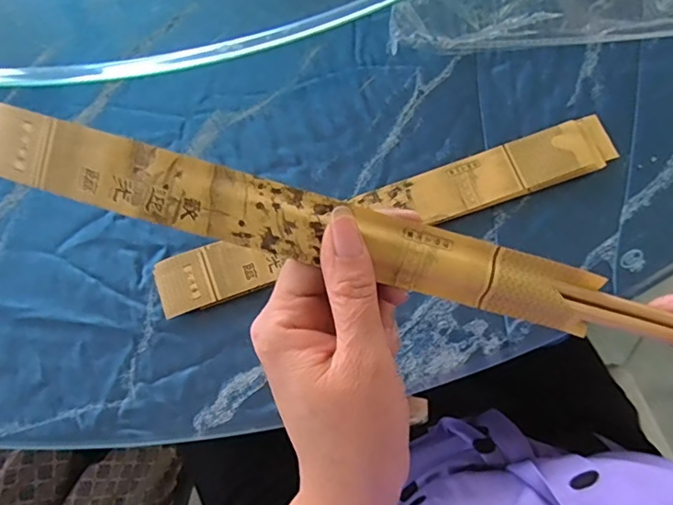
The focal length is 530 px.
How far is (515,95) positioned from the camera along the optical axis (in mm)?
343

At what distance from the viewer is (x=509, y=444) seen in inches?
15.65

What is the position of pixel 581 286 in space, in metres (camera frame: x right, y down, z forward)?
(0.101, 0.014, 0.222)

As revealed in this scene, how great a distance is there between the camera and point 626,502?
0.839 feet

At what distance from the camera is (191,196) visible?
0.213m

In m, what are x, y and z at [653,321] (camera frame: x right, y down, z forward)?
(0.130, 0.028, 0.221)

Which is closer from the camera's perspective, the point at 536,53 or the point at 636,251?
the point at 636,251

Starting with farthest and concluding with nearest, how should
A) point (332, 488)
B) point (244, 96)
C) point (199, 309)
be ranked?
point (244, 96), point (199, 309), point (332, 488)

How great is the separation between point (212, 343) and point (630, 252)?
0.249m

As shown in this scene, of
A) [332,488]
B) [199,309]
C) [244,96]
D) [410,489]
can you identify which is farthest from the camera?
[410,489]

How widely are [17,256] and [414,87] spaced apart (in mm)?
266

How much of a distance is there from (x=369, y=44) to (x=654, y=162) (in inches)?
7.55

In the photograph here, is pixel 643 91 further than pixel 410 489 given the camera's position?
No

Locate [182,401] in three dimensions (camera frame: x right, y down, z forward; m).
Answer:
(-0.086, 0.083, 0.295)

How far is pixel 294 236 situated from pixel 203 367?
12.5cm

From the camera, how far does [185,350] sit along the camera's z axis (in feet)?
0.990

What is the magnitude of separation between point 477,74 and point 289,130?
0.127m

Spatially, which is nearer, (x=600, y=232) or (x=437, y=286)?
(x=437, y=286)

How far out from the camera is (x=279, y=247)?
21.8 centimetres

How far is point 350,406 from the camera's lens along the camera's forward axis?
0.652 feet

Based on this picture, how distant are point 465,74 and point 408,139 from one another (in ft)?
0.193

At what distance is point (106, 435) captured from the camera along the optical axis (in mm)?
290

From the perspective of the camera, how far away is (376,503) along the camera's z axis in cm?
20.8
